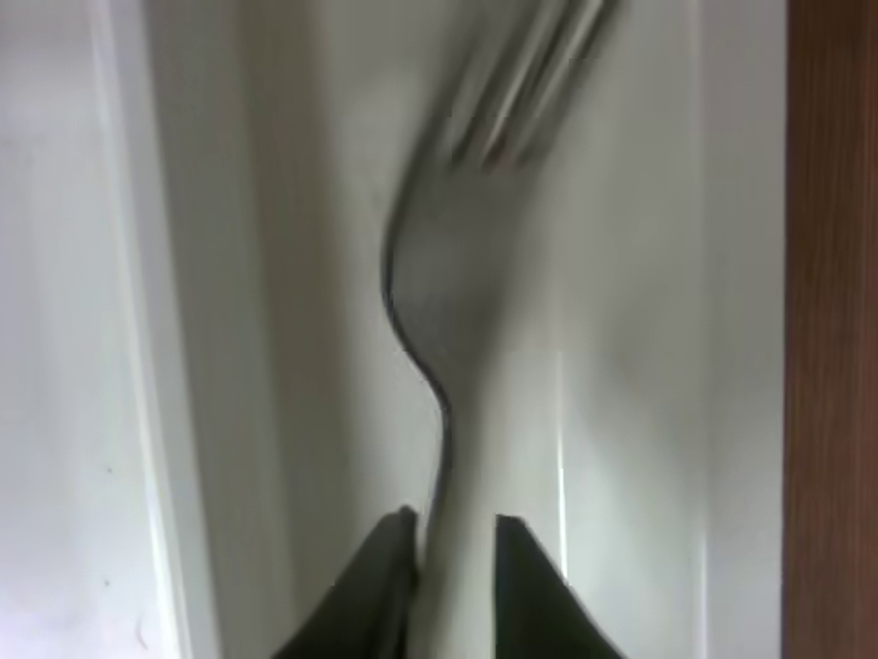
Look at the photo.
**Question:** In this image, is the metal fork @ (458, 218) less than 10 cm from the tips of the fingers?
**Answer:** yes

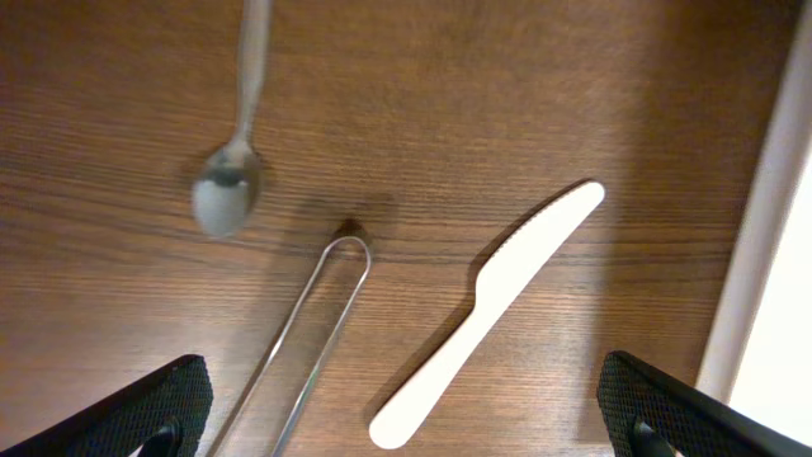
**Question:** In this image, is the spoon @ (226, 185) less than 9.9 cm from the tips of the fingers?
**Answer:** no

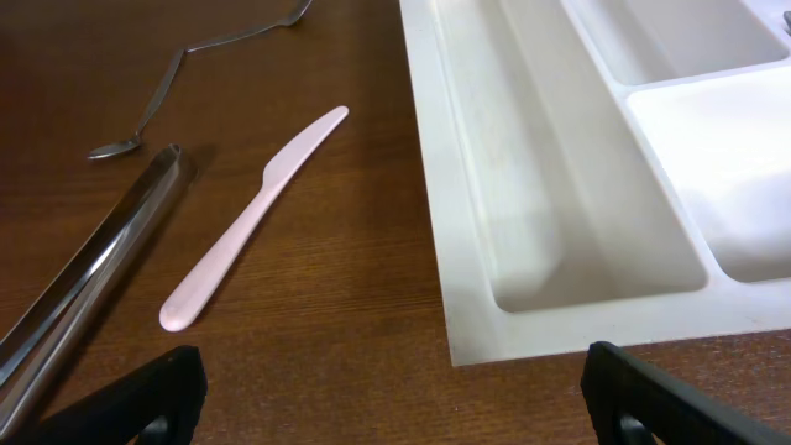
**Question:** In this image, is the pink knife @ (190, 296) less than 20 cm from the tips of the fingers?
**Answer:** yes

